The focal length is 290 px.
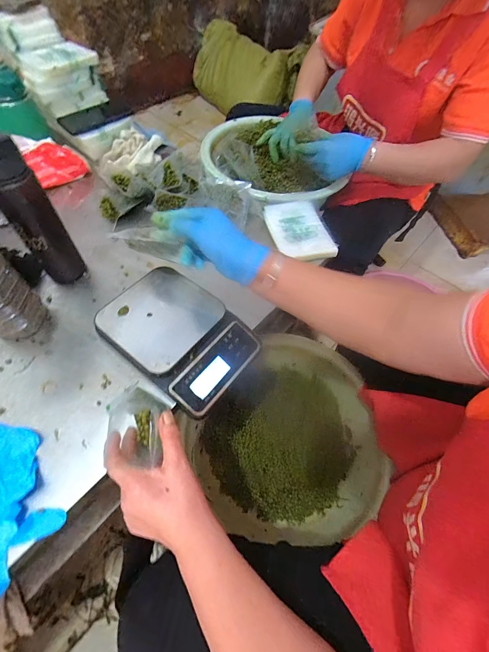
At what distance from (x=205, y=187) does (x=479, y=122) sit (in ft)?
1.83

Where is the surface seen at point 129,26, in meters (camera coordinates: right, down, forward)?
(-0.560, -1.451, 1.387)

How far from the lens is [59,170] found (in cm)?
61.8

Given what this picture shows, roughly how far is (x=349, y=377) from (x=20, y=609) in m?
0.66

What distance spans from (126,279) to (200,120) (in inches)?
60.27

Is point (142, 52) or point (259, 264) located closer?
point (259, 264)

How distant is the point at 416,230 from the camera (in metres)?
1.30

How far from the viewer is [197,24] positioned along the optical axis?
1506mm

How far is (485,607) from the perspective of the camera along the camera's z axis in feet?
0.60

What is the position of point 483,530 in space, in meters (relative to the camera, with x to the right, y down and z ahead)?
(0.171, 0.146, 0.205)

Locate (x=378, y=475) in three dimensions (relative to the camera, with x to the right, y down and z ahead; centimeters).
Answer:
(22.9, 25.6, 49.1)

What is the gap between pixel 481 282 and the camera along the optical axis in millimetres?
1246

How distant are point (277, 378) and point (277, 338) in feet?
0.34

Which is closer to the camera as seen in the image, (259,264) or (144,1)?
(259,264)

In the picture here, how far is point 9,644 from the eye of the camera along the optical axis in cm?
42.7

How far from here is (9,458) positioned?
1.137 feet

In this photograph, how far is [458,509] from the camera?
22.5cm

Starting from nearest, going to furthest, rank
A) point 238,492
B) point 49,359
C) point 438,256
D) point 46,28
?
1. point 49,359
2. point 238,492
3. point 46,28
4. point 438,256

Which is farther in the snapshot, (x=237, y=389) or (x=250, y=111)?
(x=250, y=111)

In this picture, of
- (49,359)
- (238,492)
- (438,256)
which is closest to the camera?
(49,359)

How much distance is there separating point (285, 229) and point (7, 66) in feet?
2.12

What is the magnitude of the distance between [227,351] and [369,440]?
0.35 meters

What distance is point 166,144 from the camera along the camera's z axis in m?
0.72
